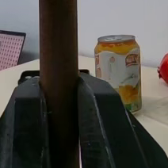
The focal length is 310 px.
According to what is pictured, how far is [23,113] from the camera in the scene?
7.3cm

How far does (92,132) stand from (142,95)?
0.50 meters

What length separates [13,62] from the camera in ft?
3.00

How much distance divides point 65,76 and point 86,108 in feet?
0.05

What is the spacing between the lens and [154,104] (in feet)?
1.72

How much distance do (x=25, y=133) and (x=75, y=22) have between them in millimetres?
40

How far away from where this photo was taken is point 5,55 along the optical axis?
3.091ft

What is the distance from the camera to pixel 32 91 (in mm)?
83

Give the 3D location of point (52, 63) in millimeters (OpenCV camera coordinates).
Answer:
(-9, -6, 91)

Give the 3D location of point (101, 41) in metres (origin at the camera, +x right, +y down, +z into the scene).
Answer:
(0.025, -0.063, 0.472)

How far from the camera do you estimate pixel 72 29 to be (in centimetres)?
9.2

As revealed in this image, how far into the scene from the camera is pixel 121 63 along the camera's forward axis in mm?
459

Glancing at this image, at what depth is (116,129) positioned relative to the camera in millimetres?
71

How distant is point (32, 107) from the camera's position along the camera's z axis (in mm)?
75

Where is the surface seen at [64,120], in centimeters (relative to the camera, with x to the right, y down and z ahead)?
(-0.6, 1.0, 9.3)
